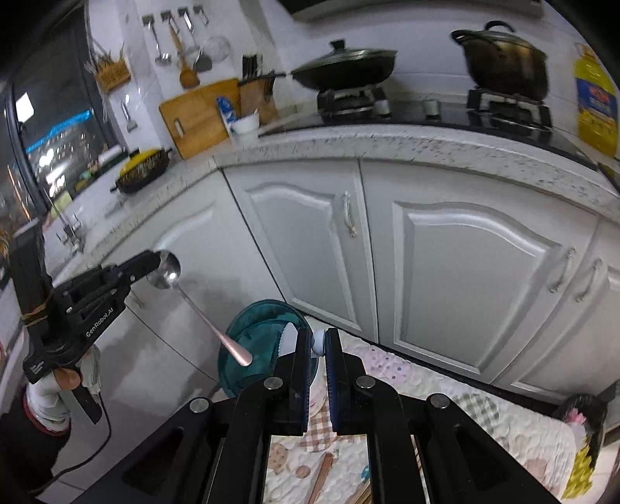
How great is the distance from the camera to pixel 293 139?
41.0cm

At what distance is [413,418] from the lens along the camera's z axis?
0.206 feet

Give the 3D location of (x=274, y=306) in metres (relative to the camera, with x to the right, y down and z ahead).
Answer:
(-0.044, 0.036, 0.277)

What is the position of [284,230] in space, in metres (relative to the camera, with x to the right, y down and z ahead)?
(-0.083, -0.130, 0.687)

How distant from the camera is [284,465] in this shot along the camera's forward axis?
248 mm

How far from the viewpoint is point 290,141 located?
1.337 ft

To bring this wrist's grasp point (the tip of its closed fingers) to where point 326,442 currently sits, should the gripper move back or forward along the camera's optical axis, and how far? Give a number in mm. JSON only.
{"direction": "forward", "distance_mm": 134}

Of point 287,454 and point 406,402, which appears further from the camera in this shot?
point 287,454

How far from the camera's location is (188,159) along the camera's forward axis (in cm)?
76.1

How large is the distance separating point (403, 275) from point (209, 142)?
0.88m

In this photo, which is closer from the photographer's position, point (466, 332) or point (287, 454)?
point (287, 454)

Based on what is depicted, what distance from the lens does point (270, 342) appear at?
297 millimetres

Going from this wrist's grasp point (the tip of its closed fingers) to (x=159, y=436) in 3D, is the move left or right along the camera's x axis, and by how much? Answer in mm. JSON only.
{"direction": "left", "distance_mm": 46}

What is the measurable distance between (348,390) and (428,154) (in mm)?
332

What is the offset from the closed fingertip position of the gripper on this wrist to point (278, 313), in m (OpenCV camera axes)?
(-0.042, 0.009, 0.154)

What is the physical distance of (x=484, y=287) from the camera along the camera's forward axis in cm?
39.2

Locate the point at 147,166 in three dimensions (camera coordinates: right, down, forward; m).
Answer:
(-0.619, -0.408, 0.666)

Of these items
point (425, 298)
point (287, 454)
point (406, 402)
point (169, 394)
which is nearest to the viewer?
point (406, 402)

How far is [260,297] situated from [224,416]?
902mm

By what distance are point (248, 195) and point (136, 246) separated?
35.4 centimetres

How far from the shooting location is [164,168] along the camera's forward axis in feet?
2.47

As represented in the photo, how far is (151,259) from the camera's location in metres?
0.20

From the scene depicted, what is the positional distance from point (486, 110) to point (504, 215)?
1.098 ft

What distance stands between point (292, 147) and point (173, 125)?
644 millimetres

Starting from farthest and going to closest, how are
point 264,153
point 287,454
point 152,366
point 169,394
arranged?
1. point 169,394
2. point 152,366
3. point 264,153
4. point 287,454

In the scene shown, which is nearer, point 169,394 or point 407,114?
point 407,114

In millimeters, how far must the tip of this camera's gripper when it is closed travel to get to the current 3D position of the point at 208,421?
78
